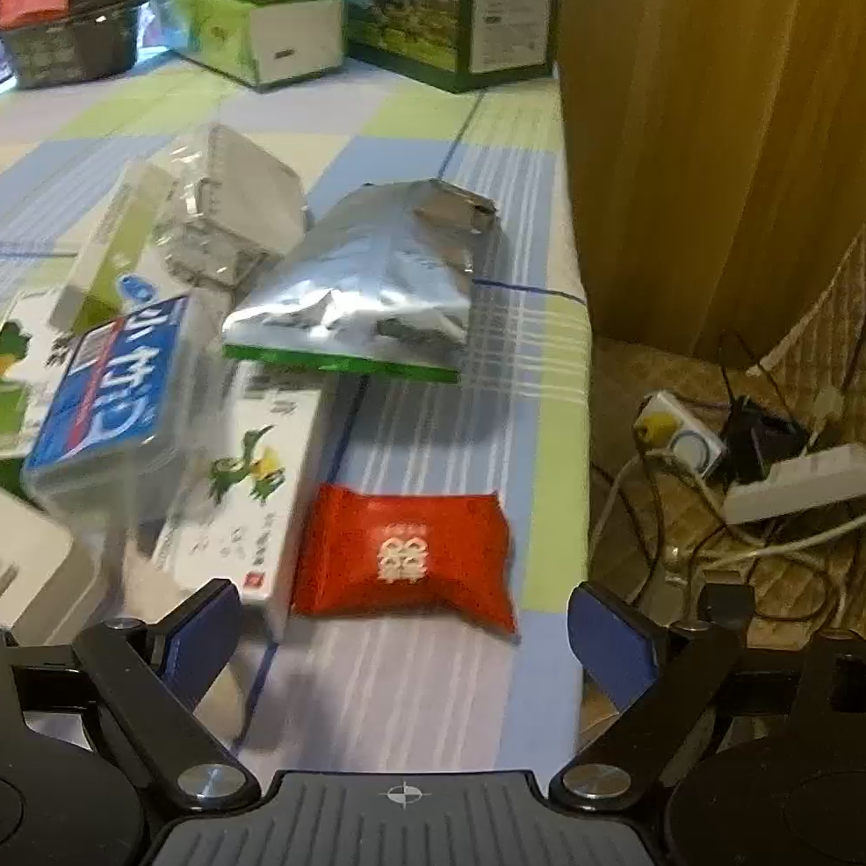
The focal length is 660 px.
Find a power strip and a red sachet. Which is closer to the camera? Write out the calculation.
Power strip: pixel (836, 474), depth ≈ 50.5 cm
Red sachet: pixel (372, 553), depth ≈ 19.2 cm
Comparison: 19.2 < 50.5
Answer: red sachet
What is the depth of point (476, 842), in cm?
5.0
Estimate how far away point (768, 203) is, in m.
0.691
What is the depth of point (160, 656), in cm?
9.2
